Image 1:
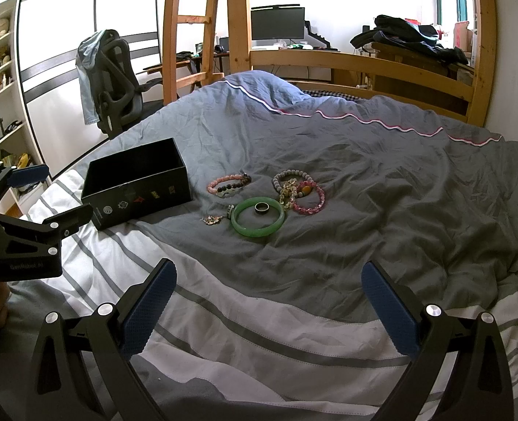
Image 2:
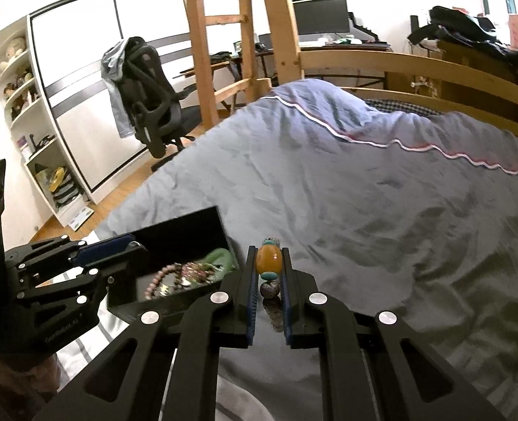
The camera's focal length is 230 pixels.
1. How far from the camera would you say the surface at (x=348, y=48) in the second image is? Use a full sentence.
The surface at (x=348, y=48) in the second image has a depth from the camera of 44.5 inches.
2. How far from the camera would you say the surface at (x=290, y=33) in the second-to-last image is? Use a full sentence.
From where the picture was taken, the surface at (x=290, y=33) in the second-to-last image is about 57.8 inches away.
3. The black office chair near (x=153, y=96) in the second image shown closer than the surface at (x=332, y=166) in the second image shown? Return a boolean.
False
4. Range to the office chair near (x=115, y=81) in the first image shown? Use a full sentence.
The distance between the lens and the office chair near (x=115, y=81) in the first image shown is 43.8 inches.
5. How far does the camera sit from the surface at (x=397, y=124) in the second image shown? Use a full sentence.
The camera depth at the surface at (x=397, y=124) in the second image shown is 17.6 inches.
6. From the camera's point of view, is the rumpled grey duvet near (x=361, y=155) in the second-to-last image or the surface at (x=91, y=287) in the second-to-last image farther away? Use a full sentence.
As for the surface at (x=91, y=287) in the second-to-last image and the rumpled grey duvet near (x=361, y=155) in the second-to-last image, the farther away is the rumpled grey duvet near (x=361, y=155) in the second-to-last image.
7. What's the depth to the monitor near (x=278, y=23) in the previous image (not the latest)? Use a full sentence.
The monitor near (x=278, y=23) in the previous image (not the latest) sits 57.0 inches from the camera.
